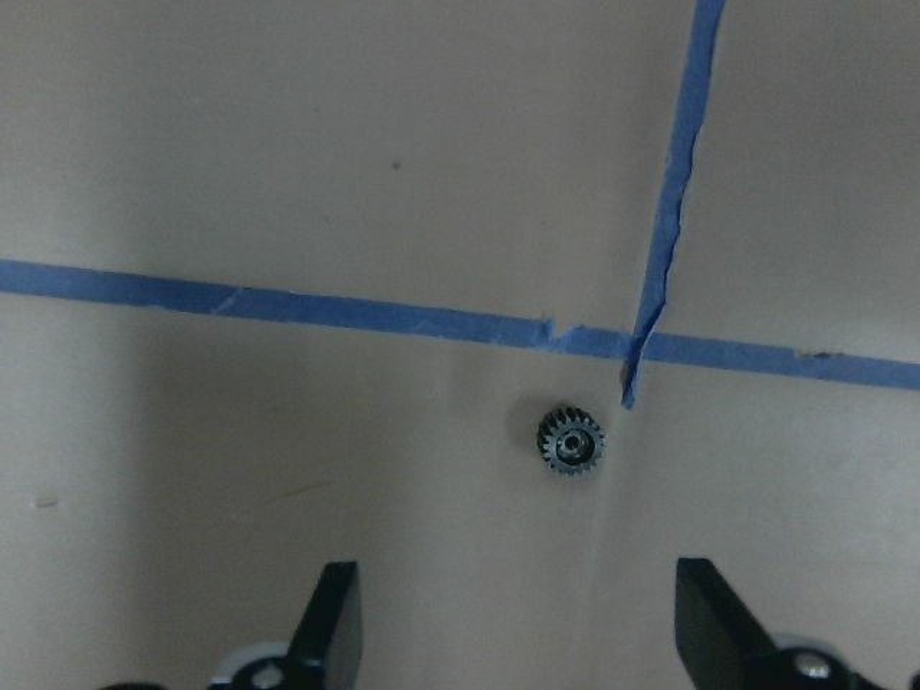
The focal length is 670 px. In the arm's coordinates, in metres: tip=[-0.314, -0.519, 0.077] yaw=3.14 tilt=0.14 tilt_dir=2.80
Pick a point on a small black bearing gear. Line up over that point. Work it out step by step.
Small black bearing gear: pixel (569, 437)
Where the gripper would land: (472, 479)
Gap right in the picture ≈ 0.032 m
Gap up in the picture ≈ 0.015 m
Picture right, in the arm's axes = (cos(yaw), sin(yaw)) = (cos(3.14), sin(3.14)) = (-1.000, 0.002)
Picture up, in the arm's axes = (-sin(yaw), cos(yaw)) = (-0.002, -1.000)
Move = gap right * picture right + gap up * picture up = 0.032 * (-1.000, 0.002) + 0.015 * (-0.002, -1.000) = (-0.032, -0.015) m
Goal = tip + move = (-0.314, -0.519) + (-0.032, -0.015) = (-0.346, -0.534) m
Length of the move = sqrt((-0.032)^2 + (-0.015)^2) = 0.035 m
Lined up to begin with (within 0.02 m)? 0.035 >= 0.02, so no
